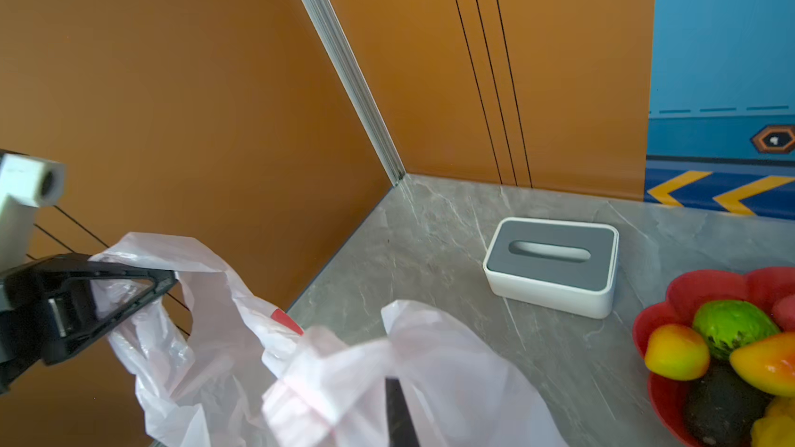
Question: If the robot was trying to centre the dark avocado, did its aim overshoot to the right?
Answer: no

Question: As a diptych made by cutting this image in two, which panel shows the part of the red scalloped dish at (x=670, y=390), left or right?
Answer: right

